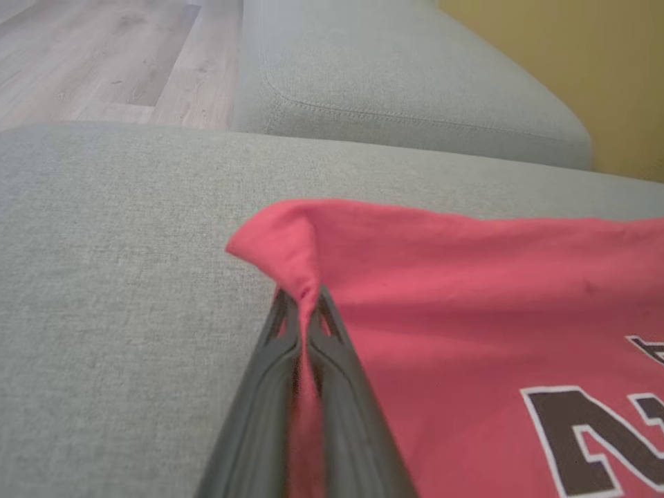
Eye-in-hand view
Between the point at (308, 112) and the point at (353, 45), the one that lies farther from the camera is the point at (353, 45).
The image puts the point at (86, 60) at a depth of 1099 millimetres.
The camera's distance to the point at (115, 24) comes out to 1380 millimetres.
